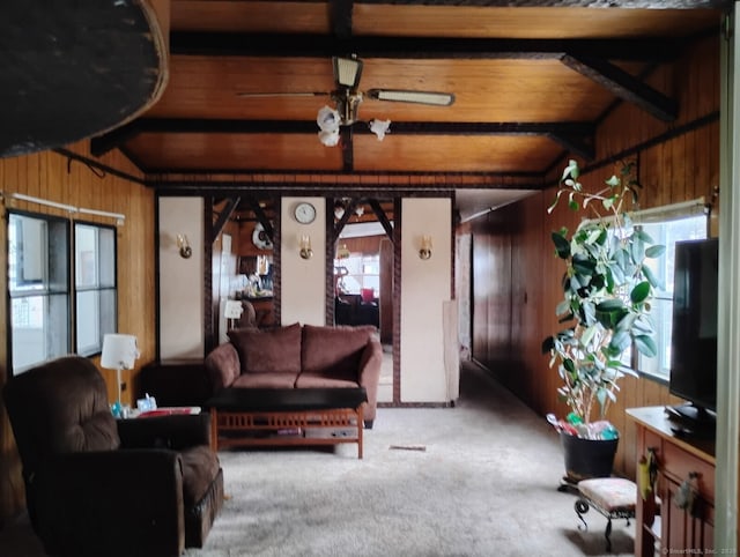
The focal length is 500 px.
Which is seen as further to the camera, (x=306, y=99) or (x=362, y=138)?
(x=362, y=138)

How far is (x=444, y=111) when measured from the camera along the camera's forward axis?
14.1 feet

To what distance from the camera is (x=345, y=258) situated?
1141cm

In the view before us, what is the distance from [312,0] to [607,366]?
303cm

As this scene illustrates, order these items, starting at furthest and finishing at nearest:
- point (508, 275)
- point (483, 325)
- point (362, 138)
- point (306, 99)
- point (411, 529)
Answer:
1. point (483, 325)
2. point (508, 275)
3. point (362, 138)
4. point (306, 99)
5. point (411, 529)

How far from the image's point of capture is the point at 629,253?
3.22m

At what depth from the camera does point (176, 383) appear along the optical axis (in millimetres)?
5312

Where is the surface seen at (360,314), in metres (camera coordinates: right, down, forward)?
(-0.19, 0.71, 9.63)

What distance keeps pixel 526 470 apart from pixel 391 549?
1.56 metres

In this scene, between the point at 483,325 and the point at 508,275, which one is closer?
the point at 508,275

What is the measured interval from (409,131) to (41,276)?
3.20 m

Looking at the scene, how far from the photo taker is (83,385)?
2.90 metres

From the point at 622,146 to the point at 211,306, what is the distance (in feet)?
14.5

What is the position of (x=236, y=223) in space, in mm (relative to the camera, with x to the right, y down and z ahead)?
(-2552, -1050, 9508)

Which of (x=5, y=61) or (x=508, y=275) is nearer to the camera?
(x=5, y=61)

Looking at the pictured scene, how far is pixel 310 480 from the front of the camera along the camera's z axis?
3.73 meters

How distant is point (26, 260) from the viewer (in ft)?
11.5

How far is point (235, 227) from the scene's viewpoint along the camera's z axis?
9.43 meters

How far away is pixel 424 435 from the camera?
473 cm

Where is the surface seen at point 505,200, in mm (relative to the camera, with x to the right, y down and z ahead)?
(1781, -1023, 6523)

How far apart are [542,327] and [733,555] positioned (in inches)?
171

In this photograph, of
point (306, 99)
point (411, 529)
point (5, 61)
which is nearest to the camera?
point (5, 61)

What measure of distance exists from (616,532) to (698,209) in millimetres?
1986
